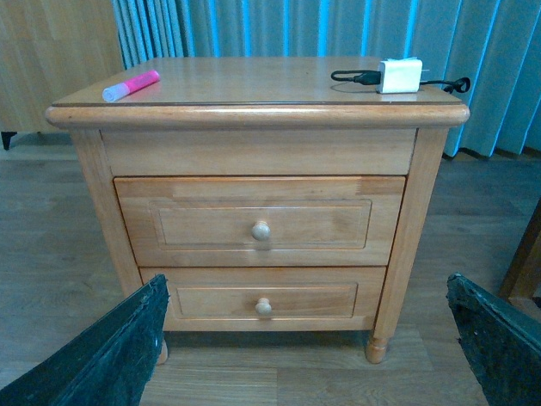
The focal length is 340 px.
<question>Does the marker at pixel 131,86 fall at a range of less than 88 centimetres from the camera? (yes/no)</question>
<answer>Yes</answer>
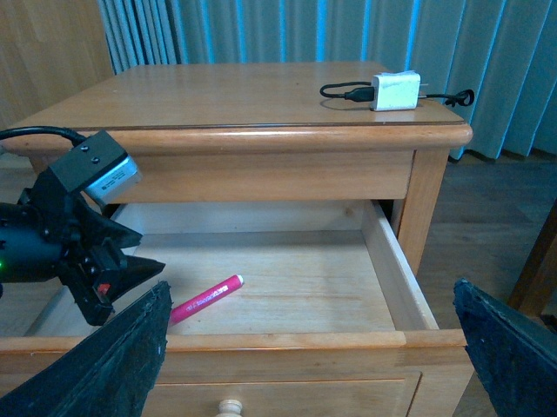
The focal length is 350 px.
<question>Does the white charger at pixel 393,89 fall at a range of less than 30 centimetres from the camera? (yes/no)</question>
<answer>No</answer>
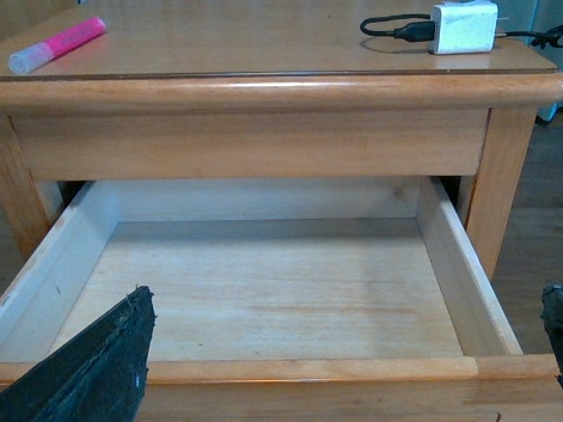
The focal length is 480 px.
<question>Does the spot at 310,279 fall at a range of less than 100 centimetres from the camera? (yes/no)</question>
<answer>Yes</answer>
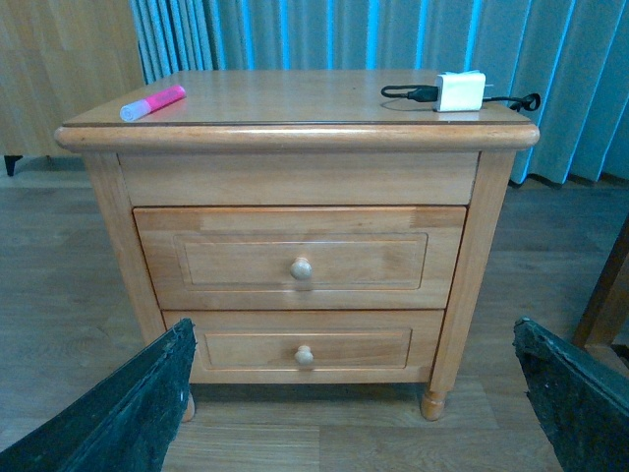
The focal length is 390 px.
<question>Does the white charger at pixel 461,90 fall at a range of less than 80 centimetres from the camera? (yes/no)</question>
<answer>Yes</answer>
